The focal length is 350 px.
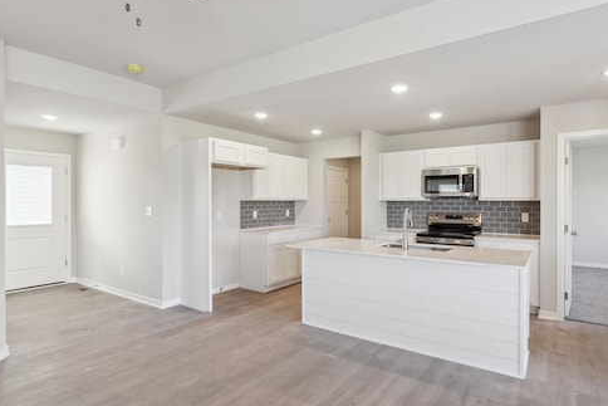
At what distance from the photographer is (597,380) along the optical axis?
2.52 metres

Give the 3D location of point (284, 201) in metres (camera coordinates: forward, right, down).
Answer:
(6.46, -0.33, -0.02)

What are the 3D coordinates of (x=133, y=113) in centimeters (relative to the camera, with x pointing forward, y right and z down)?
(453, -209, -111)

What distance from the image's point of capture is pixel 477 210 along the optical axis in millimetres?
5053

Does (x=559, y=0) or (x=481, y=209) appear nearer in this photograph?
(x=559, y=0)

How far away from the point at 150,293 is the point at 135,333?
1047 mm

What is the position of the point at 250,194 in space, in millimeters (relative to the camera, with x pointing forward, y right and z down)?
(5509, -804, -137)

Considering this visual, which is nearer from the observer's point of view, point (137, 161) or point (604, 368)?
point (604, 368)

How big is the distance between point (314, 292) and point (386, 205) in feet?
8.66

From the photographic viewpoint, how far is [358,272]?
348 cm

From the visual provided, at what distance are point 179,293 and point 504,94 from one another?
4.54m

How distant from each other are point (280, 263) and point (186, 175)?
190 cm

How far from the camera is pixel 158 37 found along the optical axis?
3.06 meters

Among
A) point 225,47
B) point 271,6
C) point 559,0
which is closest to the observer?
point 559,0

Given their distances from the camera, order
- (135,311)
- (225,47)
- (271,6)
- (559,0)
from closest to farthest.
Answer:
(559,0)
(271,6)
(225,47)
(135,311)

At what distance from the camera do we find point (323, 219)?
248 inches

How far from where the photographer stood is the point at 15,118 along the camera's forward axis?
16.1ft

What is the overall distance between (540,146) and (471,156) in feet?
3.02

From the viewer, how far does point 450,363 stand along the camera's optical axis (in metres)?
2.88

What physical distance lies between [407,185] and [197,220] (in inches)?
122

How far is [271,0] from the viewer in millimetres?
2430

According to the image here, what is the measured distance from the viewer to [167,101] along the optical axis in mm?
4461
